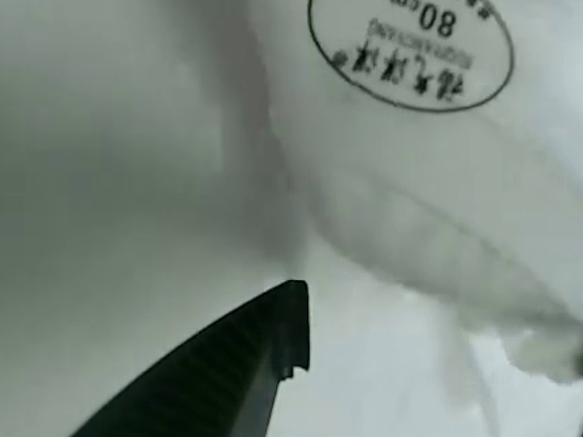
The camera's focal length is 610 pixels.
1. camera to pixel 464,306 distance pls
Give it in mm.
~153 millimetres
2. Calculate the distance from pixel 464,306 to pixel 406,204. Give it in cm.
~3.1 centimetres
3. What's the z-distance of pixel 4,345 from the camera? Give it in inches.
~5.7 inches
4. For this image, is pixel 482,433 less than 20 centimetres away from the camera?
Yes
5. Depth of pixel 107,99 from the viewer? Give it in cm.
~13.4 centimetres
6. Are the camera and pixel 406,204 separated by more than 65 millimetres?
Yes
